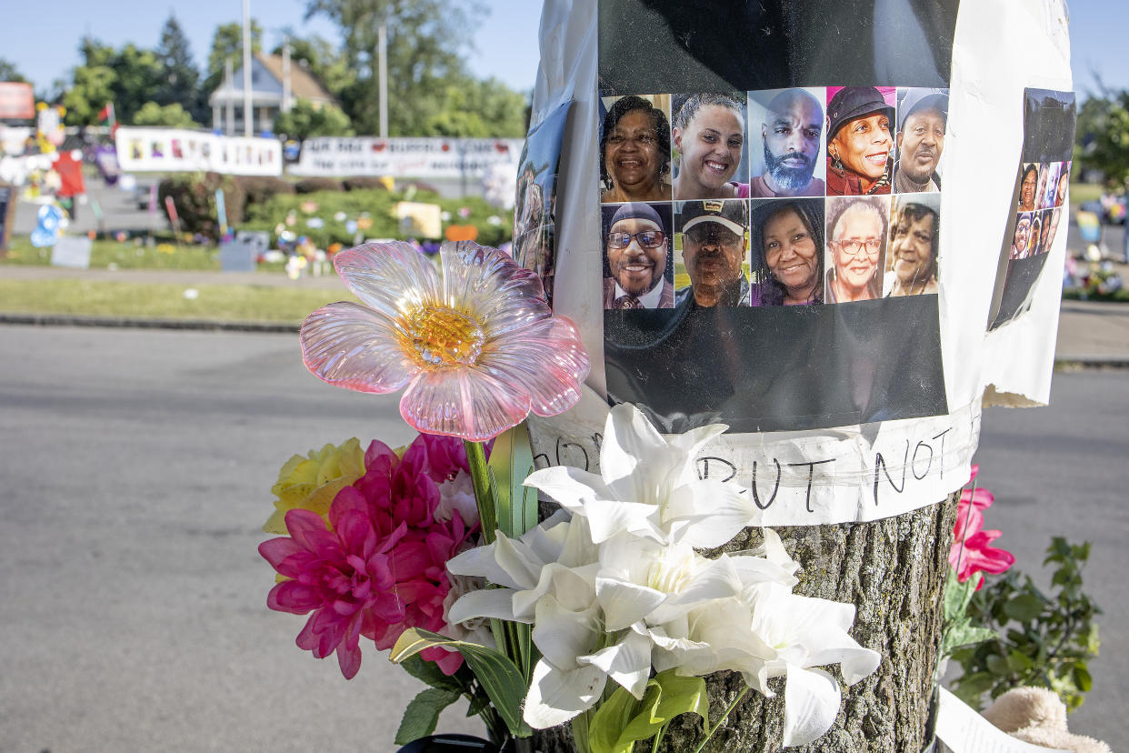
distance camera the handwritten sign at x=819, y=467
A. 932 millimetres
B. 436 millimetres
A. 932 millimetres
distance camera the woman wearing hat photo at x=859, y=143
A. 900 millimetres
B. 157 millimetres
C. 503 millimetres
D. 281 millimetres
A. 900 millimetres
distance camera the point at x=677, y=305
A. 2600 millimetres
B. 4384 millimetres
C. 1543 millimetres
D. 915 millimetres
D. 915 millimetres
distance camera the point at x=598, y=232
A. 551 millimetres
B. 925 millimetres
B. 925 millimetres
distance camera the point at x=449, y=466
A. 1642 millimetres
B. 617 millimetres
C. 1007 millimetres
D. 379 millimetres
C. 1007 millimetres
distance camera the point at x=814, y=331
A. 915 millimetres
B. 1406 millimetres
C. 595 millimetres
A. 915 millimetres
